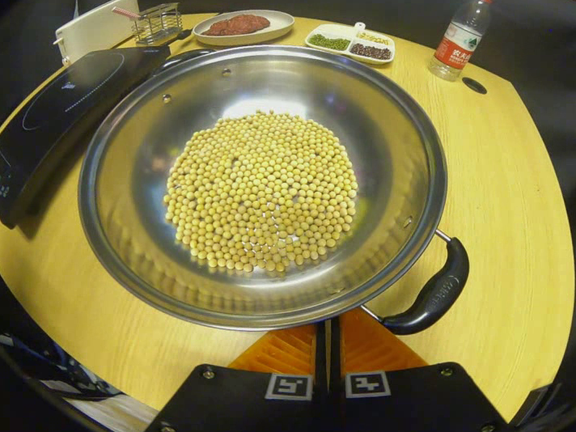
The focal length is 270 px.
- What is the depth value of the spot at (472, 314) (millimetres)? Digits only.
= 168
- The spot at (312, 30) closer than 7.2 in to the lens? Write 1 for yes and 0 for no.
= 0
